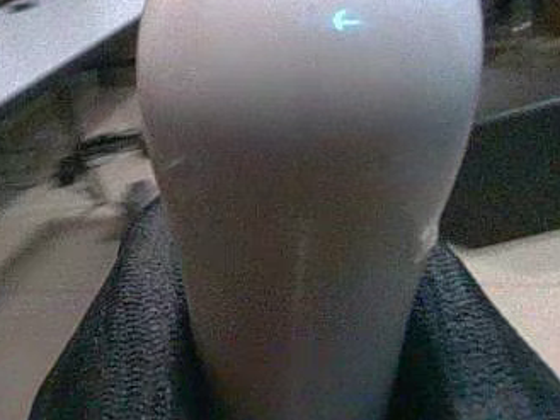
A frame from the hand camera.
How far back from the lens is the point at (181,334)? ~6.4 cm.
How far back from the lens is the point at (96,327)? ~6.6 cm.
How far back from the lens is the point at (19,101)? ~87.4 cm.
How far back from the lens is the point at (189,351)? ~6.4 cm.
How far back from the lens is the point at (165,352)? ~6.3 cm.
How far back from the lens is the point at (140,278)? ~6.8 cm.
